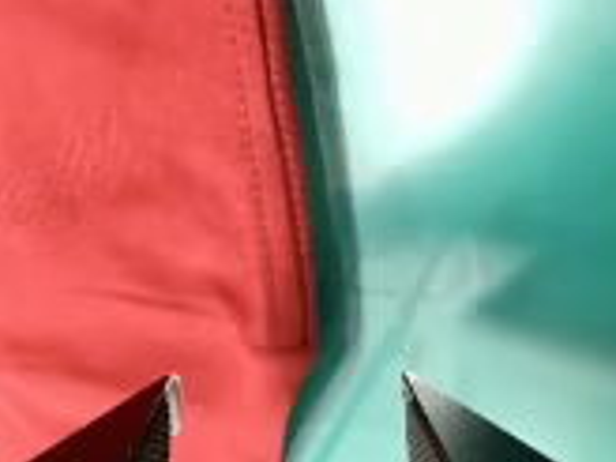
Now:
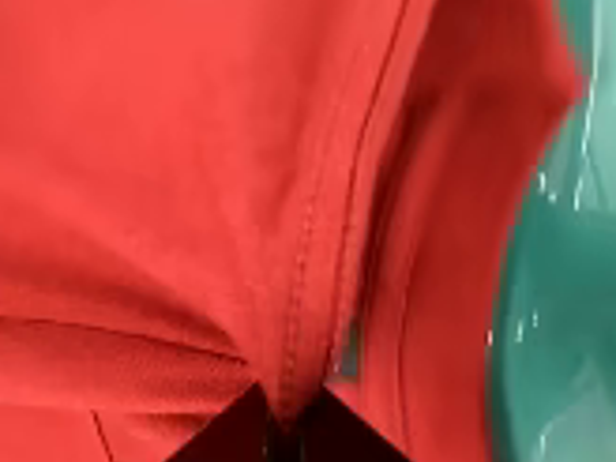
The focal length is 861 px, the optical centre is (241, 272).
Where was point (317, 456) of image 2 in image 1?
on the gripper
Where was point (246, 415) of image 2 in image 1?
on the gripper
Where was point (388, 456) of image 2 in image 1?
on the gripper
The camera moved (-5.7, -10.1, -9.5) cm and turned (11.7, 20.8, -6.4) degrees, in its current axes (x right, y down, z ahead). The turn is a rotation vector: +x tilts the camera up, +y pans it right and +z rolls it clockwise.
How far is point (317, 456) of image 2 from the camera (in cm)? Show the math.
In image 1: it moves with the camera, so can't triangulate
Depth ≈ 13.2 cm
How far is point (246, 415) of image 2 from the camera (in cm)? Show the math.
In image 1: it moves with the camera, so can't triangulate
Depth ≈ 14.5 cm
